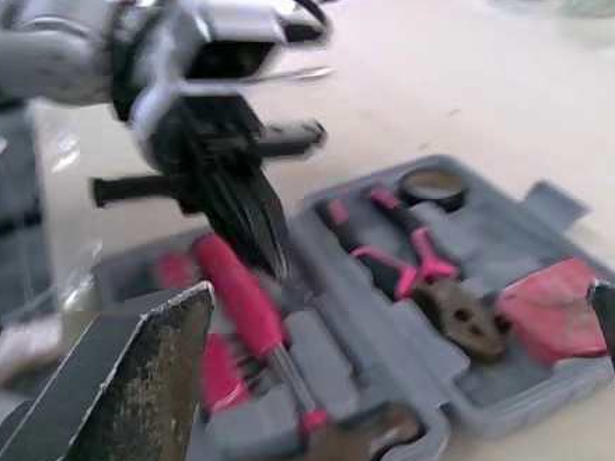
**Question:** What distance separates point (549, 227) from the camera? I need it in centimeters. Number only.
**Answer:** 29.8

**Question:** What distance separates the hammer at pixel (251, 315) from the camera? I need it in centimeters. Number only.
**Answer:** 27.6

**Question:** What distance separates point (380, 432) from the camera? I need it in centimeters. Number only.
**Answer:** 21.6

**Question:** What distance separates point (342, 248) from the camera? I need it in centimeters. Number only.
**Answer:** 31.4

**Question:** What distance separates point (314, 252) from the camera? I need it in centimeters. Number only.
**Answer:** 31.0

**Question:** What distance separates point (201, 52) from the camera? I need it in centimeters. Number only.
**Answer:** 26.7

